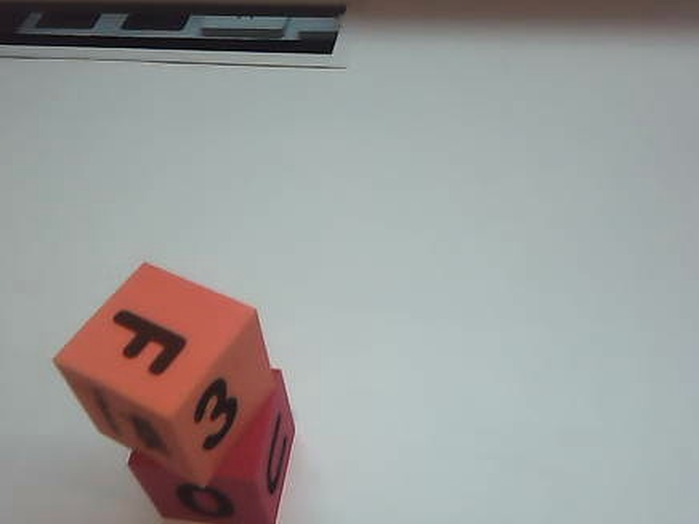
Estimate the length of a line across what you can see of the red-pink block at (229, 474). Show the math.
Real size ≈ 6.4 cm
Opposite edges: (161, 514), (292, 438)
Apparent size = sqrt((292 - 161)^2 + (514 - 438)^2) = 151 px
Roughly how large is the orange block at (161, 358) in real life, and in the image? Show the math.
Real size ≈ 6.8 cm
Opposite edges: (97, 312), (250, 422)
Apparent size = sqrt((250 - 97)^2 + (422 - 312)^2) = 188 px
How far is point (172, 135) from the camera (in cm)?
47.3
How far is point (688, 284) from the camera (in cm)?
36.1
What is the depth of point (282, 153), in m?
0.452
